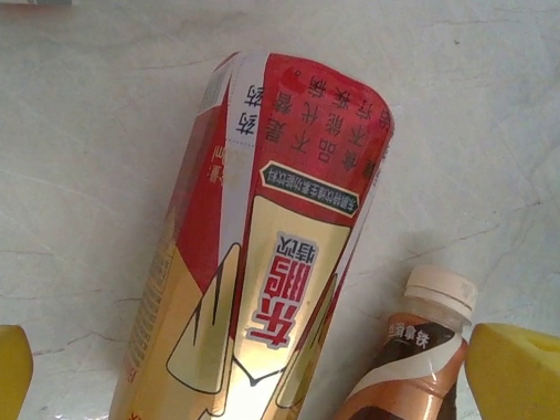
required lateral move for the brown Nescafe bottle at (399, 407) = right
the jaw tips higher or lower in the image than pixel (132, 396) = higher
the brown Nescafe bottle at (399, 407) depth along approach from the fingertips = 5.5 cm
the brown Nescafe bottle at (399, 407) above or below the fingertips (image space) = below
